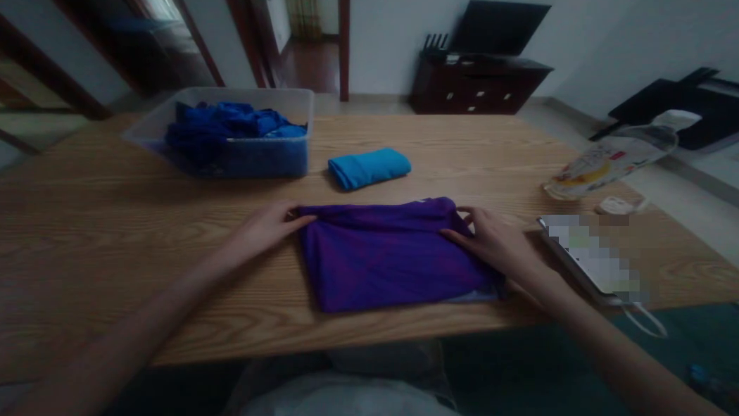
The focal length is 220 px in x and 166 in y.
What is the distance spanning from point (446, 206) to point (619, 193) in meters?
0.436

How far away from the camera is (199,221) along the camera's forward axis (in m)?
0.384

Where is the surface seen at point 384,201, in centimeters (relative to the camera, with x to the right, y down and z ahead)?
(3.0, -1.9, 43.5)

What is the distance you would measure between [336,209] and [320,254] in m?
0.095

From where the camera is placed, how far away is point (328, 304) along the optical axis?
0.306 m

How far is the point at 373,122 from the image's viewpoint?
68.5 centimetres

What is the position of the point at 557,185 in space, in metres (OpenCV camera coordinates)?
(0.410, -0.066, 0.486)

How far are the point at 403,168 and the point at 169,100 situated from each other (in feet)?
1.745

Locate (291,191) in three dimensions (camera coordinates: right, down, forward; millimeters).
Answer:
(-165, -47, 450)

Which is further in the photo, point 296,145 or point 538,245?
point 538,245

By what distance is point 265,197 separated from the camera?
438 mm

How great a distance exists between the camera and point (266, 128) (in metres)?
0.407

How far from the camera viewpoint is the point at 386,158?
48.3 cm

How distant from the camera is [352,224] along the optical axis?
0.365m

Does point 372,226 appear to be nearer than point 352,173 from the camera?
Yes

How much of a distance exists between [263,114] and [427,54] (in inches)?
86.60

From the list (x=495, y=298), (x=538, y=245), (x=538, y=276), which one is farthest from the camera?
(x=538, y=245)

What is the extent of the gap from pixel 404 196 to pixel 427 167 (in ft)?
0.487

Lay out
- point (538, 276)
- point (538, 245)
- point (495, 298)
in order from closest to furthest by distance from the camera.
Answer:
1. point (538, 276)
2. point (495, 298)
3. point (538, 245)

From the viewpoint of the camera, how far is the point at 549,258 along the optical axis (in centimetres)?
40.5

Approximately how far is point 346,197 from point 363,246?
0.480ft

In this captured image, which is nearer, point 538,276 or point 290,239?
point 538,276

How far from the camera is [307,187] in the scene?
459 mm
